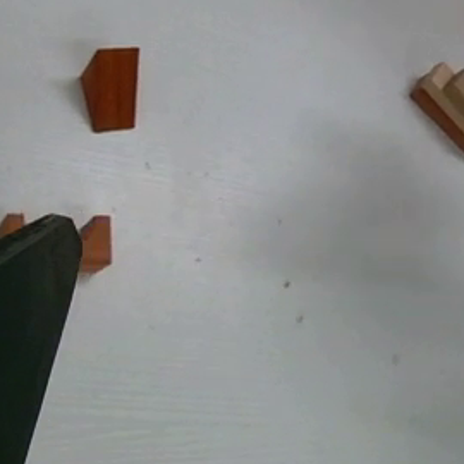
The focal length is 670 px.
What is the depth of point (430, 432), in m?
0.510
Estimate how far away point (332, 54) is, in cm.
57.9
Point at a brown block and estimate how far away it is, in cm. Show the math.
Location: (110, 79)
Edges: (109, 48), (109, 129)
Size in pixels = 129 - 48 = 81 px
True size: about 5.5 cm
Depth = focal length * true size / size in pixels = 670 * 5.5 / 81 = 45.5 cm
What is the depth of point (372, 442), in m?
0.481
